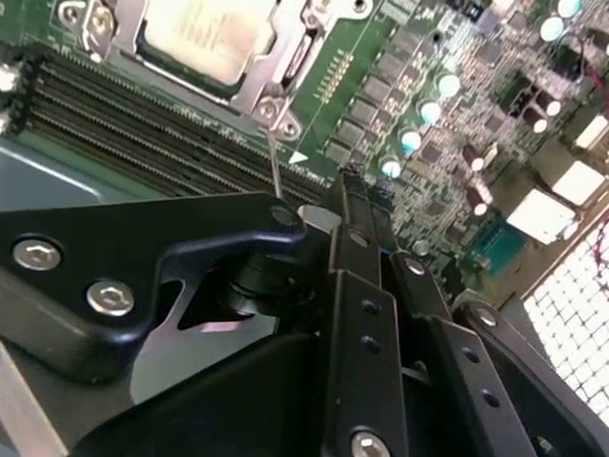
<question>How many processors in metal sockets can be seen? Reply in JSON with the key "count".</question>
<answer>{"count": 1}</answer>
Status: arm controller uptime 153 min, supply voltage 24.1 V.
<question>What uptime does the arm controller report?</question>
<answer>153 min</answer>
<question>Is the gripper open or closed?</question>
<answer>The gripper looks closed or nearly closed, with its fingertips close together.</answer>
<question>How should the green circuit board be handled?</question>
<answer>Hold it by its edges and avoid pressing on or scraping the small components.</answer>
<question>Tell me how far into the scene the spot at pixel column 540, row 65 sits, measured from the camera. Tell me briefly.</question>
<answer>It's about 198 millimeters away.</answer>
